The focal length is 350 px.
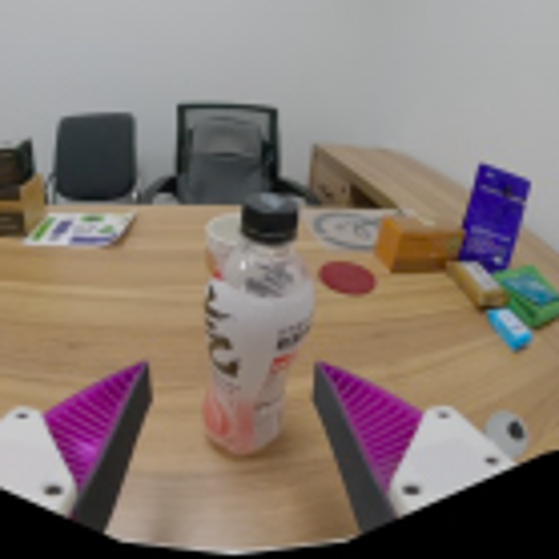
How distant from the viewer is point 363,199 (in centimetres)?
114.8

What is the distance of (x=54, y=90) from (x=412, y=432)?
1.906 metres

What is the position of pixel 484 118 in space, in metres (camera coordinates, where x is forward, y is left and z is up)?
(1.000, -0.759, 0.535)

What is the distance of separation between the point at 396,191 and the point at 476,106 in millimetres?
535

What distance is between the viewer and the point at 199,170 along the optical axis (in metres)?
1.192

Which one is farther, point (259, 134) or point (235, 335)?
point (259, 134)

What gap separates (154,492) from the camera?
0.225 m

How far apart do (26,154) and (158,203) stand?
130.2cm

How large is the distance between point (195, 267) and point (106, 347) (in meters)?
0.201

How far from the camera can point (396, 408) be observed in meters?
0.119

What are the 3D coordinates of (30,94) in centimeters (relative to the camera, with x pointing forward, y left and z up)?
(125.0, 123.8, 90.7)

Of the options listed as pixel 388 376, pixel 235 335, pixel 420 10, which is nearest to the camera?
pixel 235 335

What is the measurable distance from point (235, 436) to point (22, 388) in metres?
0.221

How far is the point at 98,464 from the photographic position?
0.264 feet

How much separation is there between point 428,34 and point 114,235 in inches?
58.86

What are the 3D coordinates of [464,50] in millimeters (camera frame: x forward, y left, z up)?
(987, -753, 830)

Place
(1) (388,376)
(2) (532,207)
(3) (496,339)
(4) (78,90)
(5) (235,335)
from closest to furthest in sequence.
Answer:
(5) (235,335)
(1) (388,376)
(3) (496,339)
(2) (532,207)
(4) (78,90)

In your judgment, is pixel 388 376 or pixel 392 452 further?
pixel 388 376

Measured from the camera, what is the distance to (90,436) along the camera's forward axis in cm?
9.5

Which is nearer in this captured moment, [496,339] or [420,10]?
[496,339]

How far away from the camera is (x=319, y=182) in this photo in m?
1.403

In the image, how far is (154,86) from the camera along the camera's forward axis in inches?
56.27

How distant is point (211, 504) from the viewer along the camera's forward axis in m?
0.226
